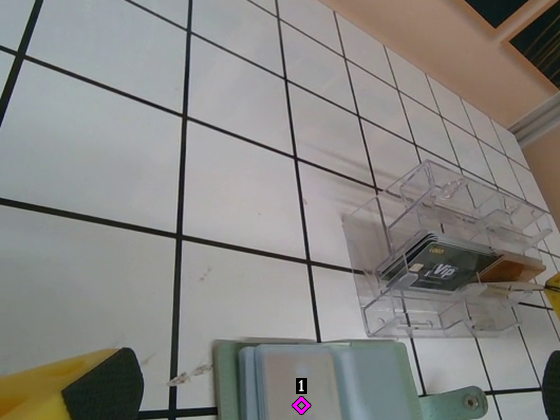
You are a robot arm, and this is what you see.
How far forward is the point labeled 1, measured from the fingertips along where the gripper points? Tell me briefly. 3.9 inches or so.
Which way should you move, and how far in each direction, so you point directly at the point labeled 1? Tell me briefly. Correction is 0.9 inches left and 5.2 inches down.
